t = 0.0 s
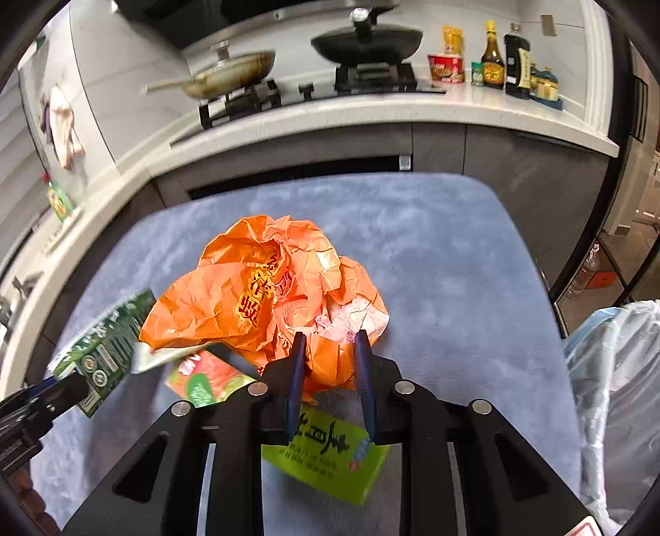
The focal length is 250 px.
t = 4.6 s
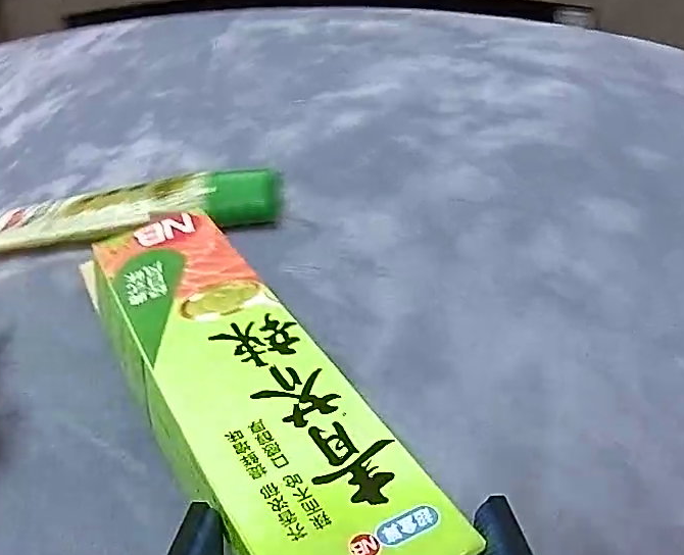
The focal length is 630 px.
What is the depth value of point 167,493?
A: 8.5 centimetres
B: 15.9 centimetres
B
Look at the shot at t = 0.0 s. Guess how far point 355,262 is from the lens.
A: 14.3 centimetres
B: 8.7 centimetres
A
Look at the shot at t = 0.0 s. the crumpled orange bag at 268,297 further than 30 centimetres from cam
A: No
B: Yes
A
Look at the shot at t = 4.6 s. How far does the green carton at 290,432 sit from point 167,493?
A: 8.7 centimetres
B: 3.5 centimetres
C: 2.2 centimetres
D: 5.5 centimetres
D
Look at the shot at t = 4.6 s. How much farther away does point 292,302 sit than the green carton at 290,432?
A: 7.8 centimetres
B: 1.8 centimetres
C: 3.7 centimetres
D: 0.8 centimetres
A
